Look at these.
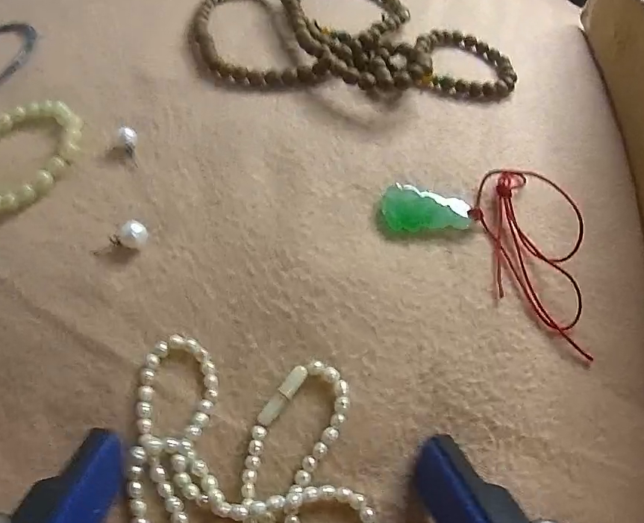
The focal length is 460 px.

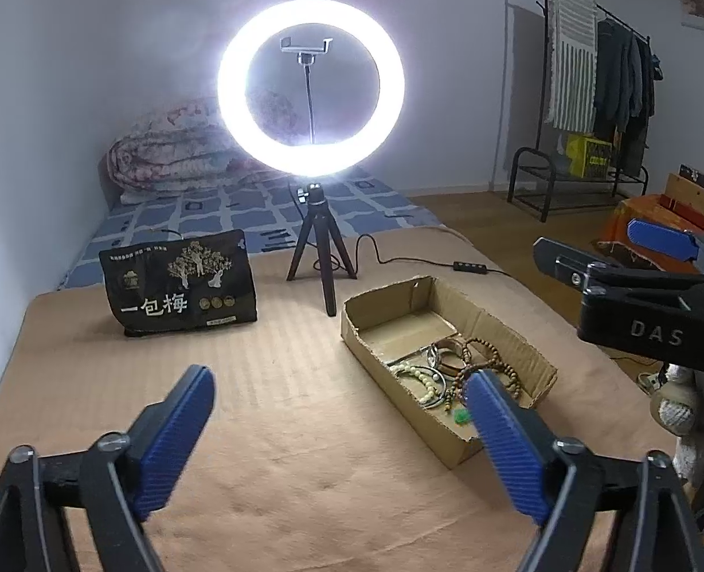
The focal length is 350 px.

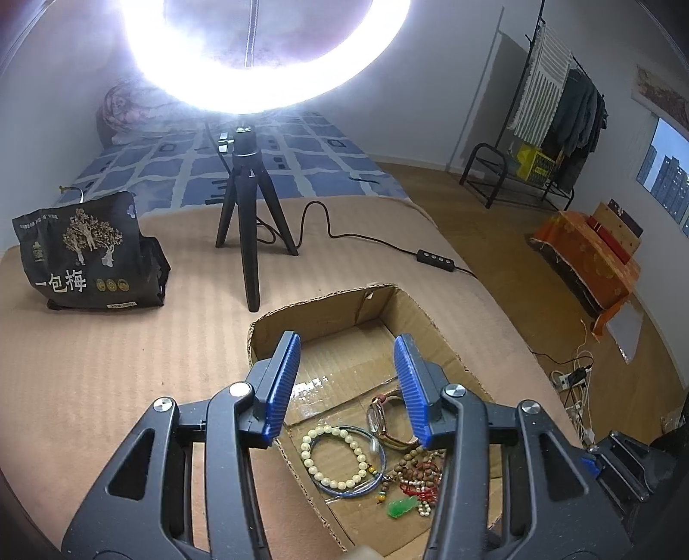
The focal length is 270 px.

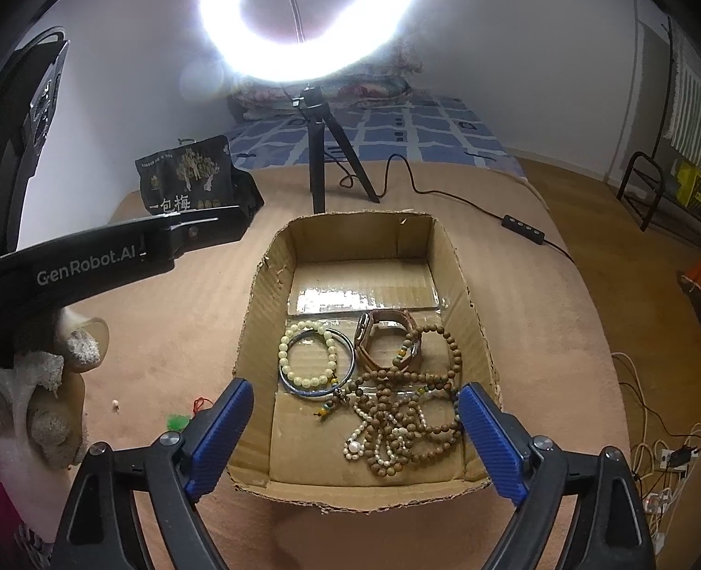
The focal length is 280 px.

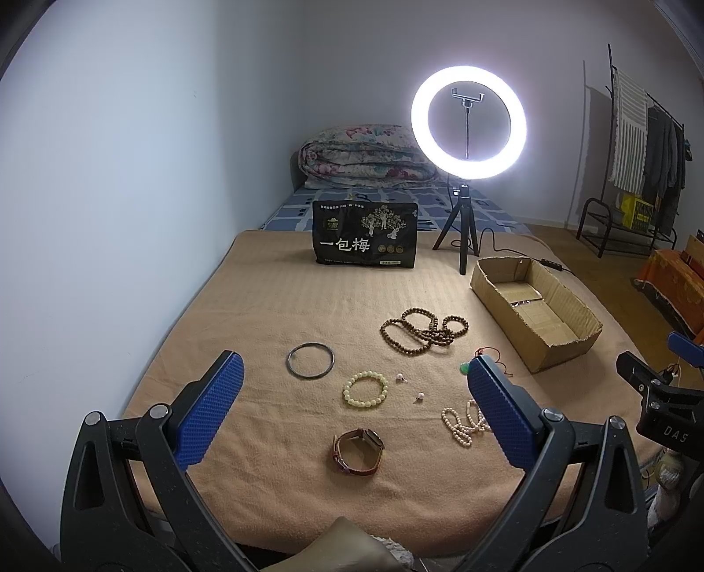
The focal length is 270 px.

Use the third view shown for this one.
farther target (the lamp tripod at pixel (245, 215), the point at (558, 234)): the point at (558, 234)
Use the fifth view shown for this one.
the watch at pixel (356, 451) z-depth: 26.9 centimeters
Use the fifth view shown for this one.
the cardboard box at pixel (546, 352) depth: 30.6 centimeters
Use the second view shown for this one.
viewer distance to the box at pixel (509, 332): 43.4 centimeters
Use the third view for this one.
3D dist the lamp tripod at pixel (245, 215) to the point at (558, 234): 164.3 centimeters
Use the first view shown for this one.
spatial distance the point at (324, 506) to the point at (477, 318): 7.0 centimeters
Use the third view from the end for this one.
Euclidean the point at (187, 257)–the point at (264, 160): 42.6 centimeters
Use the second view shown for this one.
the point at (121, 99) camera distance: 118.3 centimeters
